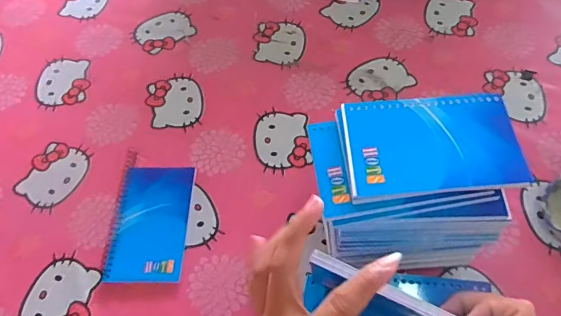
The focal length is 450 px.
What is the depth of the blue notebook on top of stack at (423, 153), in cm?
35.1
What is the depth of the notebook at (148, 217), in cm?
49.6
